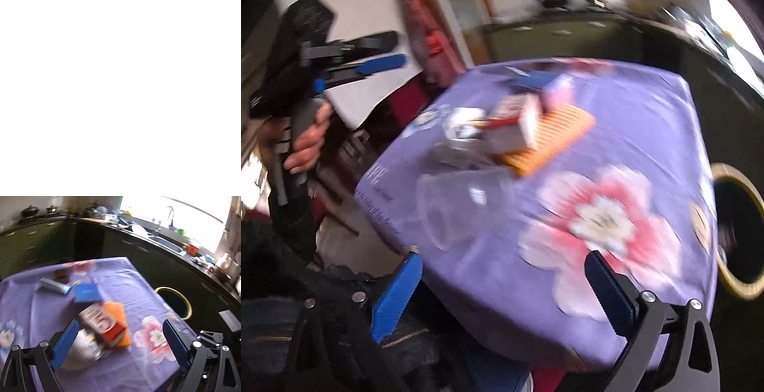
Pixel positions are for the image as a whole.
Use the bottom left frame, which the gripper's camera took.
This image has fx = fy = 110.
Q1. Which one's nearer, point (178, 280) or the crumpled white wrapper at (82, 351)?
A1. The crumpled white wrapper at (82, 351) is nearer the lens.

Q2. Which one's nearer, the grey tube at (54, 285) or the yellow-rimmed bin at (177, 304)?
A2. The grey tube is nearer the lens.

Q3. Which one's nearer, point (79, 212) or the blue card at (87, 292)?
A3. The blue card at (87, 292) is nearer the lens.

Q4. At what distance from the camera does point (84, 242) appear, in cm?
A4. Its depth is about 136.2 centimeters.

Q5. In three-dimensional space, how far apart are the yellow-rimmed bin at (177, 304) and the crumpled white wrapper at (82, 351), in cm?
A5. Just about 59.7 centimeters.

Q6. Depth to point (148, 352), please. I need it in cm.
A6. Approximately 27.8 centimeters.

